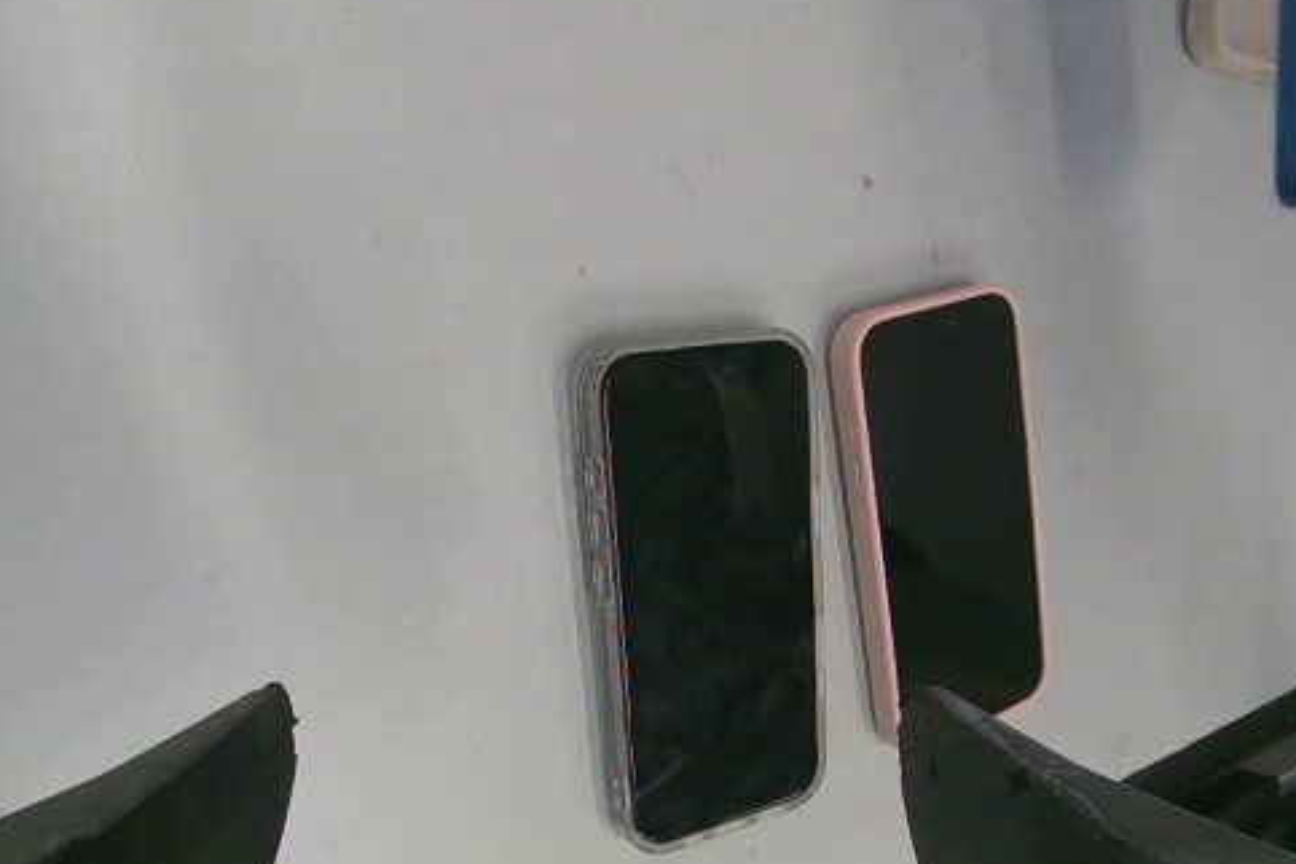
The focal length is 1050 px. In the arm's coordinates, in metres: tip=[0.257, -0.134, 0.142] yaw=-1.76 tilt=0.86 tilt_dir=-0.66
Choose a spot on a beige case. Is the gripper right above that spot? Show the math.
Beige case: at (1227, 6)
Where the gripper would land: (353, 595)
Offset right in the image: about 0.332 m
Offset up in the image: about 0.198 m
Image right, in the arm's axes = (cos(yaw), sin(yaw)) = (cos(-1.76), sin(-1.76)) = (-0.188, -0.982)
Image up, in the arm's axes = (-sin(yaw), cos(yaw)) = (0.982, -0.188)
Move = offset right * image right + offset up * image up = 0.332 * (-0.188, -0.982) + 0.198 * (0.982, -0.188) = (0.132, -0.363) m
Goal = tip + move = (0.257, -0.134) + (0.132, -0.363) = (0.389, -0.497) m
Distance to move = sqrt(0.132^2 + (-0.363)^2) = 0.386 m
Lined up (within 0.02 m)? 0.386 >= 0.02, so no
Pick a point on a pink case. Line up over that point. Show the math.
Pink case: at (945, 503)
Where the gripper would land: (353, 595)
Offset right in the image: about 0.196 m
Offset up in the image: about 0.018 m
Image right, in the arm's axes = (cos(yaw), sin(yaw)) = (cos(-1.76), sin(-1.76)) = (-0.188, -0.982)
Image up, in the arm's axes = (-sin(yaw), cos(yaw)) = (0.982, -0.188)
Move = offset right * image right + offset up * image up = 0.196 * (-0.188, -0.982) + 0.018 * (0.982, -0.188) = (-0.019, -0.196) m
Goal = tip + move = (0.257, -0.134) + (-0.019, -0.196) = (0.238, -0.330) m
Distance to move = sqrt((-0.019)^2 + (-0.196)^2) = 0.197 m
Lined up before moving (within 0.02 m)? 0.197 >= 0.02, so no
